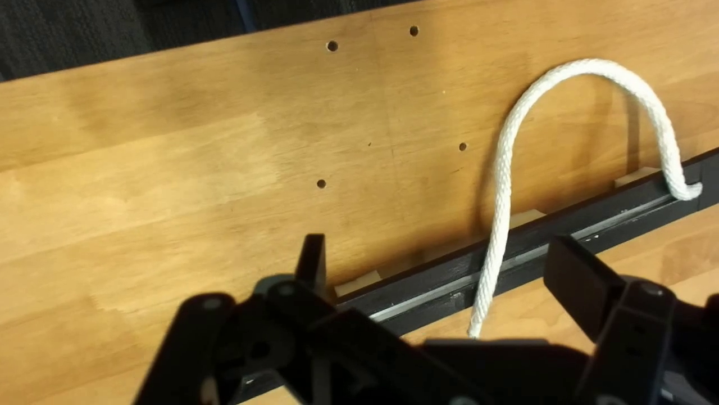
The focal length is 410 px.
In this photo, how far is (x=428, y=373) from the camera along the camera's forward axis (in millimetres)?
75

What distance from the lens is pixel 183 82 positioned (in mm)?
362

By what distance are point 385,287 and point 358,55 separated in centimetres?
23.0

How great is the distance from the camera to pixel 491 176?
1.563 feet

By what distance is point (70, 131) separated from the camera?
0.35 metres

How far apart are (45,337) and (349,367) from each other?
1.488ft

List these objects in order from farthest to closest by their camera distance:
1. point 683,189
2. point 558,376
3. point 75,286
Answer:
point 683,189 > point 75,286 > point 558,376

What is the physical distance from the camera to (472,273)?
1.457 ft

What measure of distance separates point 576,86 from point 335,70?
27.7 cm

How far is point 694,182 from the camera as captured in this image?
0.48 meters

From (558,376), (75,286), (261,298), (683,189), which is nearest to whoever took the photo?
(558,376)

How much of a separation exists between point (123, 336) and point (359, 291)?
0.25 meters

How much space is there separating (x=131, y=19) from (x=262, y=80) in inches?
34.17

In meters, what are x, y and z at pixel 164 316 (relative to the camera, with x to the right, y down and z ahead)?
(-0.204, 0.116, 0.428)

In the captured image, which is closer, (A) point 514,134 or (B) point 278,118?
(B) point 278,118

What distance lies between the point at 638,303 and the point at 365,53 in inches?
13.39

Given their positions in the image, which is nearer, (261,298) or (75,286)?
(261,298)

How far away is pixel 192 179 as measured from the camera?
0.39 metres

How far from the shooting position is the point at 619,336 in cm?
8.8

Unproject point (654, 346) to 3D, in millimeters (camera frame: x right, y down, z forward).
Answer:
(61, 29, 85)

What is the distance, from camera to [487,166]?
470mm

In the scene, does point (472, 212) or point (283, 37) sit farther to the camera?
point (472, 212)

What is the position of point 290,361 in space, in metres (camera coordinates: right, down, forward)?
(-0.020, 0.044, 0.116)
